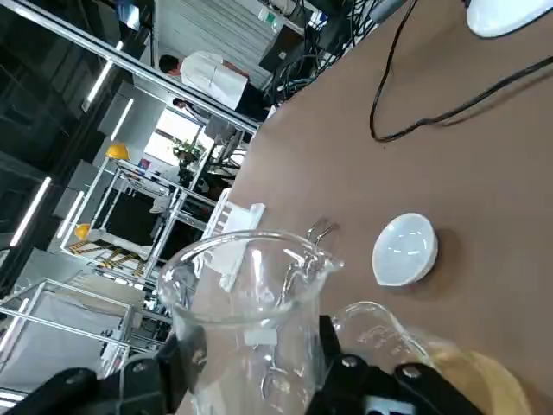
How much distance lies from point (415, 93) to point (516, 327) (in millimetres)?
305

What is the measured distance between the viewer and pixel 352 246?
39.4 cm

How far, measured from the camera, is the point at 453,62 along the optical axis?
1.219 ft

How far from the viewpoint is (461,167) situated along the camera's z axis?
0.298 meters

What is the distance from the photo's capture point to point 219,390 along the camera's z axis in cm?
11.6

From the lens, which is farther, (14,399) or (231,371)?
(14,399)

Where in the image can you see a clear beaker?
(251, 320)

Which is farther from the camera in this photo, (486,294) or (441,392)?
(486,294)

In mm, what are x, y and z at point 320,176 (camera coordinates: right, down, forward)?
(73, -55, 574)

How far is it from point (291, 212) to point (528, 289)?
44.0 centimetres

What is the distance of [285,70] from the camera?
3.425ft

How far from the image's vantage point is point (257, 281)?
0.153 m

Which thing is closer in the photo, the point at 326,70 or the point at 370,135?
the point at 370,135

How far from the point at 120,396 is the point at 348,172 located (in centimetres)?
43.6

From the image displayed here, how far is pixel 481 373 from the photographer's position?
18.0 cm

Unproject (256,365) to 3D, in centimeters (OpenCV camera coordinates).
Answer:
(-0.7, 5.3, 11.2)

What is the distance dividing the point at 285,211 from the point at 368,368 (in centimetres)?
55.4

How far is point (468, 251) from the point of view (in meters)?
0.255
